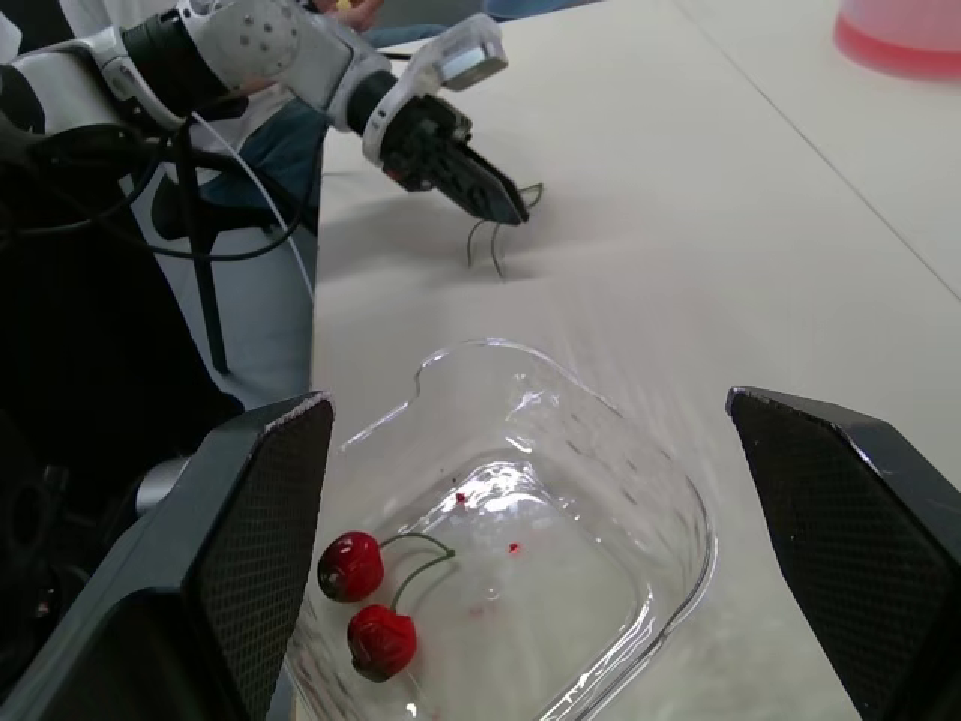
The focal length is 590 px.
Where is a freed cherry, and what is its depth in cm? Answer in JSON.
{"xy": [352, 564], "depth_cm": 26.7}
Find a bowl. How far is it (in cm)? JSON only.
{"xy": [578, 532], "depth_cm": 28.6}
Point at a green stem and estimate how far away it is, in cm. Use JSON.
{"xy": [452, 552], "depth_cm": 29.0}
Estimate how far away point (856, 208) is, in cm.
40.3
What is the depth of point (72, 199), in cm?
35.0
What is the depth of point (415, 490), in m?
0.314
